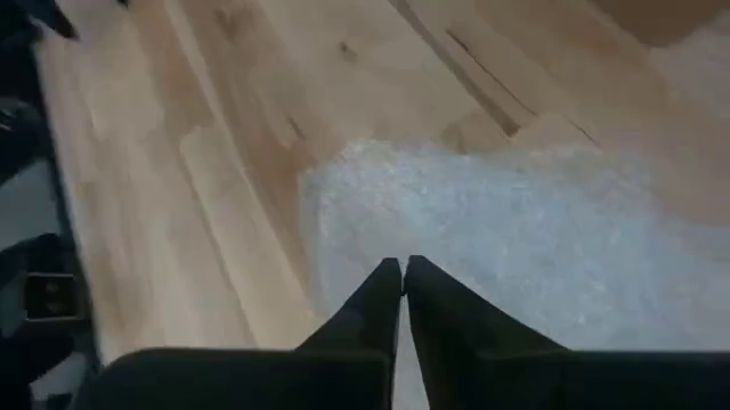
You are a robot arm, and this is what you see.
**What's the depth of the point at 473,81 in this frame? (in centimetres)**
25.9

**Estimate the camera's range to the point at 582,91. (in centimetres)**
23.2

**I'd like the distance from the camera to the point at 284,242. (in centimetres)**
28.2

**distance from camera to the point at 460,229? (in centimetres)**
23.7

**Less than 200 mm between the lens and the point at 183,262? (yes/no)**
no

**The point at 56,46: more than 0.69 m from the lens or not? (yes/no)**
no

